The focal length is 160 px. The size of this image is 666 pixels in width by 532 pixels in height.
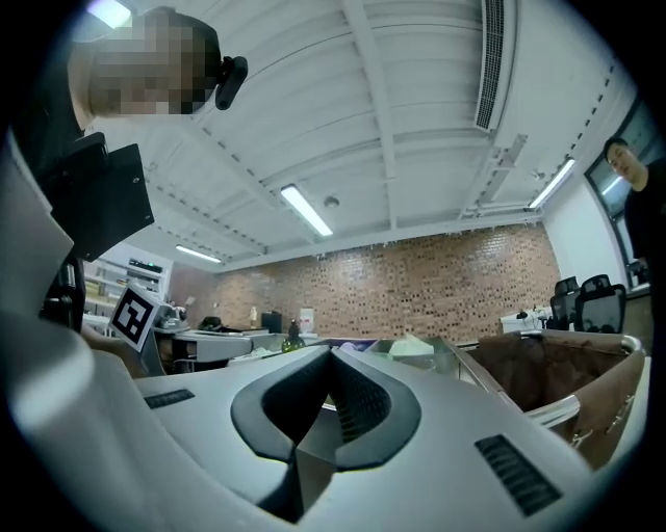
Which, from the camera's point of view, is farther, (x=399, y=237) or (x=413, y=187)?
(x=399, y=237)

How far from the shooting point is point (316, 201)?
308.4 centimetres

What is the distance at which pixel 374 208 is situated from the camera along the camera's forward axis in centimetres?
326.7

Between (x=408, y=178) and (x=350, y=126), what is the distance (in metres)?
1.377

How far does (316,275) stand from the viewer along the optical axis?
4.215 meters

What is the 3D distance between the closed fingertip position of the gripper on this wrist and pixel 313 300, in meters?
4.053

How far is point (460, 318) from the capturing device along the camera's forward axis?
8.559ft

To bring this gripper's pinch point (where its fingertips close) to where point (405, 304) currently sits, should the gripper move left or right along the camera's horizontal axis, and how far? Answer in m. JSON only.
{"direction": "right", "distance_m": 1.726}

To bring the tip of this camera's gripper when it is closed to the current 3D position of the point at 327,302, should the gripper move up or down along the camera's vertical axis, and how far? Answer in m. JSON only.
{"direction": "down", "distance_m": 0.905}

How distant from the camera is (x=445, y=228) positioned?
10.263 feet

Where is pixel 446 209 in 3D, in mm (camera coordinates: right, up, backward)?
(2829, 1307, -3052)

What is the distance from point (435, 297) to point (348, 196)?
2.801 m

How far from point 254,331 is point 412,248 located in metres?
3.547

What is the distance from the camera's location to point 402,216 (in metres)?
3.454

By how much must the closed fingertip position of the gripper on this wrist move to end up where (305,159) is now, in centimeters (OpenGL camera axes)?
(-31.4, 168.2, -204.3)

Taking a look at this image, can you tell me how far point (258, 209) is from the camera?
3.383 m

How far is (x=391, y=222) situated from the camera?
3.360 m

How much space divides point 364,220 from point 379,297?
1.874m

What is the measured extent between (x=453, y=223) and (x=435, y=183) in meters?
1.288

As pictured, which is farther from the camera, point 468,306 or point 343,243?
point 343,243

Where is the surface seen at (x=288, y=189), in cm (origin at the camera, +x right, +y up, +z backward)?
(-53.9, 108.4, -210.2)

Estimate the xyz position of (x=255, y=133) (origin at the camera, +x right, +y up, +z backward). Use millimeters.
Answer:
(-976, 1817, -1687)

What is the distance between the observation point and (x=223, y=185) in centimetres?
262.5

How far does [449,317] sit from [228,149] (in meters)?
5.041

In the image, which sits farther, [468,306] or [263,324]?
[263,324]
